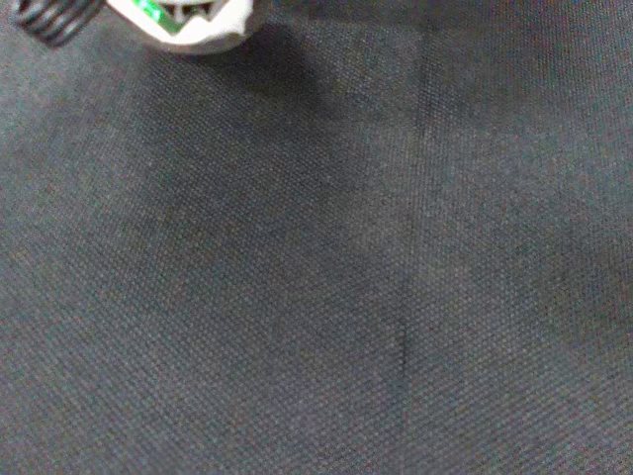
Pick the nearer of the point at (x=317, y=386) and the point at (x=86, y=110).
The point at (x=317, y=386)
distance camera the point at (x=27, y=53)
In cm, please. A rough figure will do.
12 cm
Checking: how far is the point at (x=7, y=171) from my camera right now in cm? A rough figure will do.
11 cm
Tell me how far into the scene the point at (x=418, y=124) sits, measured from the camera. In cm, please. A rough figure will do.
11 cm
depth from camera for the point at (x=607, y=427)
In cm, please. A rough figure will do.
9 cm
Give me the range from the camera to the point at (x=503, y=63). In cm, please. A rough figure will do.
12 cm
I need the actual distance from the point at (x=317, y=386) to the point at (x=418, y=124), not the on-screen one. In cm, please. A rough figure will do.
5 cm
